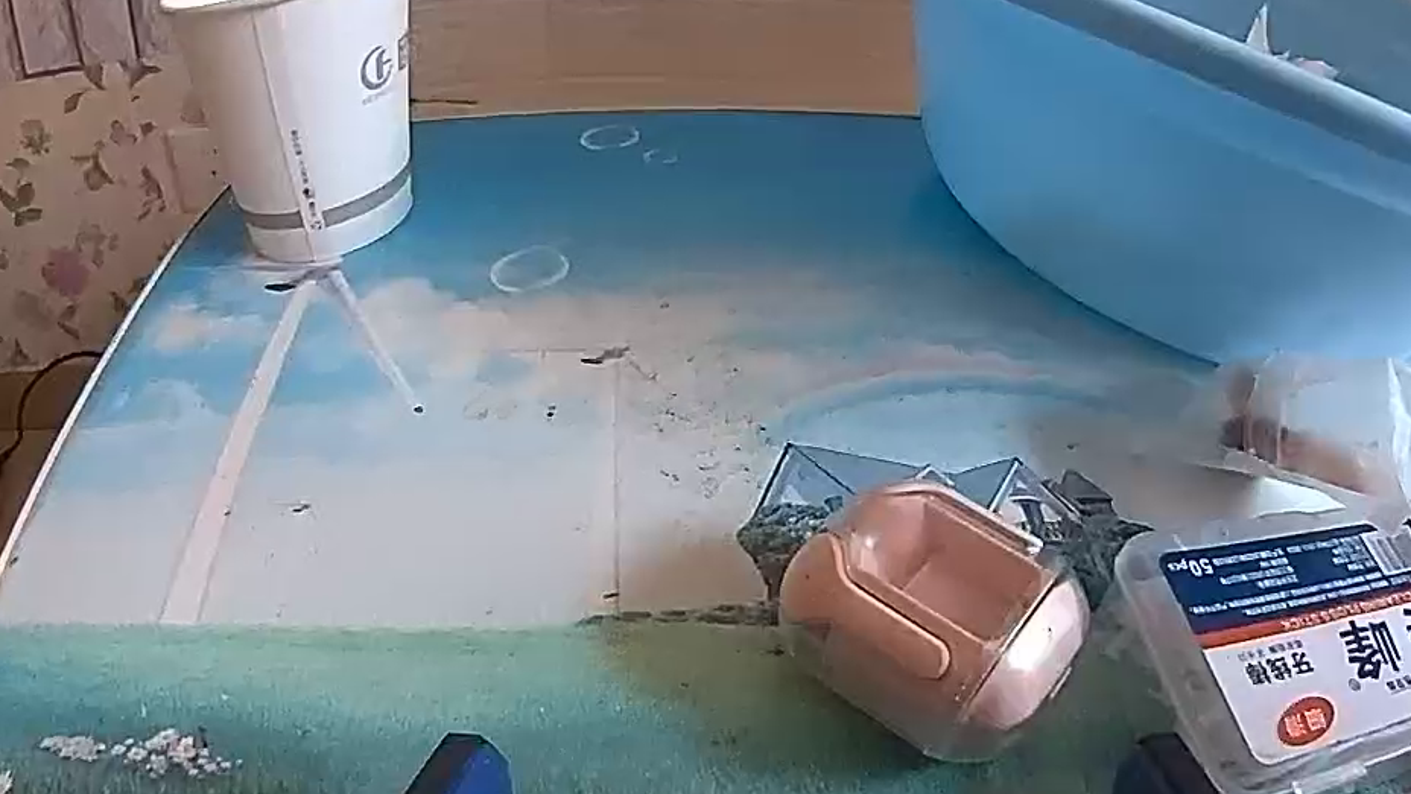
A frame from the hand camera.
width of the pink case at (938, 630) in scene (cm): 4.6
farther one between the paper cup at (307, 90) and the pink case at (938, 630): paper cup
